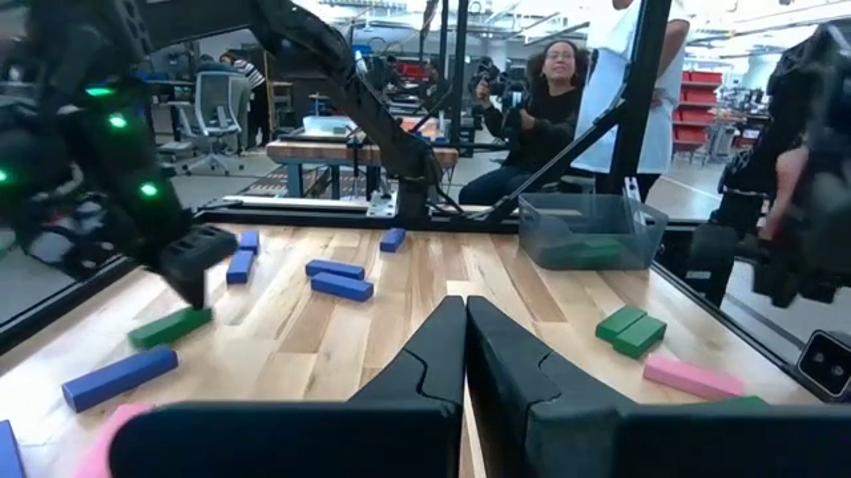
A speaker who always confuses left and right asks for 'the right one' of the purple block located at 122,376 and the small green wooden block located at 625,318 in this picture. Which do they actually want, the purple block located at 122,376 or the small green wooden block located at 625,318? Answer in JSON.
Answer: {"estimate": "the purple block"}
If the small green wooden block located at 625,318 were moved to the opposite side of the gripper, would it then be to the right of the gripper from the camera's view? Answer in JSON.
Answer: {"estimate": "no"}
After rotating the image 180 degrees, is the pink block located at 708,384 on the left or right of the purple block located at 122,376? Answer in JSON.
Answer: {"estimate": "left"}
